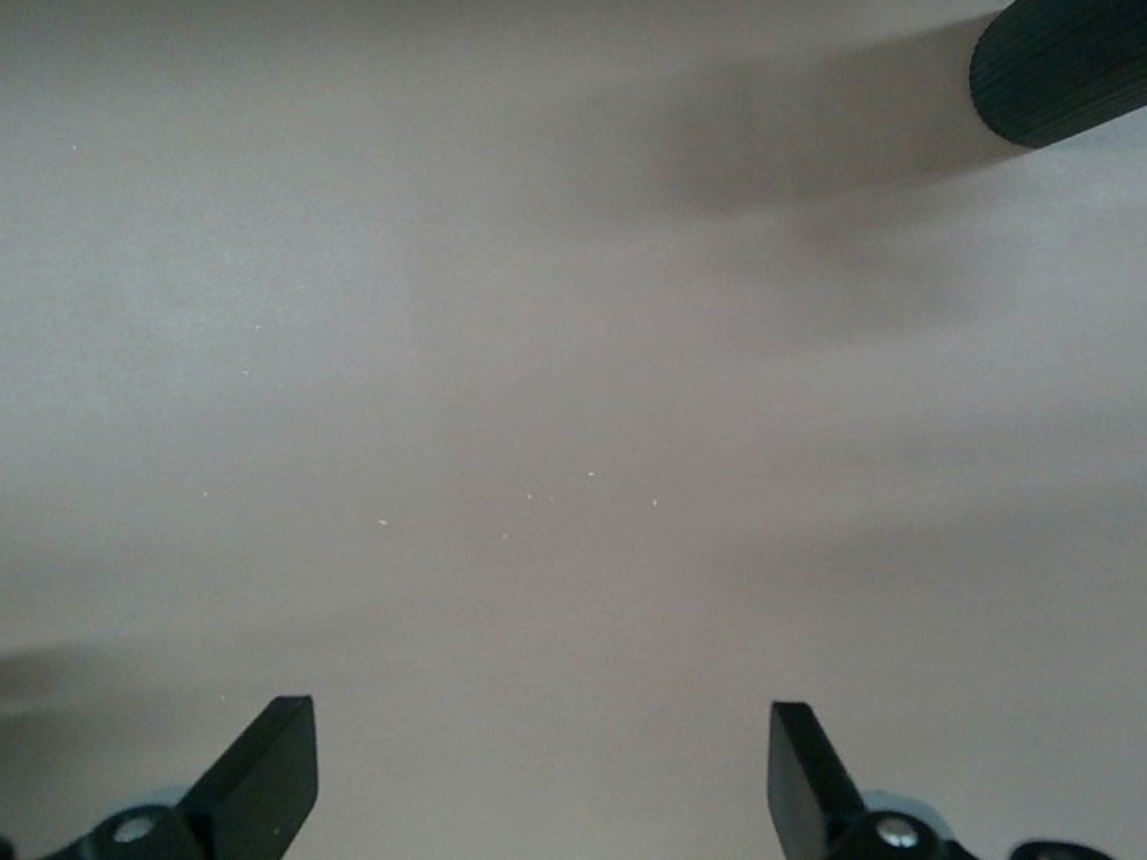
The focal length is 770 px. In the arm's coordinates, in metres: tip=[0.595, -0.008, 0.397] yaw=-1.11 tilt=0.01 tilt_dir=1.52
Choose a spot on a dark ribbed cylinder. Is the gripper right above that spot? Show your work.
Dark ribbed cylinder: pixel (1118, 32)
Where the gripper would land: (586, 462)
Gap right in the picture ≈ 0.265 m
Gap up in the picture ≈ 0.232 m
Picture right, in the arm's axes = (cos(yaw), sin(yaw)) = (cos(-1.11), sin(-1.11)) = (0.445, -0.896)
Picture up, in the arm's axes = (-sin(yaw), cos(yaw)) = (0.896, 0.445)
Move = gap right × picture right + gap up × picture up = 0.265 × (0.445, -0.896) + 0.232 × (0.896, 0.445) = (0.326, -0.134) m
New position = tip + move = (0.595, -0.008) + (0.326, -0.134) = (0.921, -0.142) m
Distance to move = √(0.326² + (-0.134)²) = 0.352 m
Lined up (within 0.02 m)? 0.352 ≥ 0.02, so no
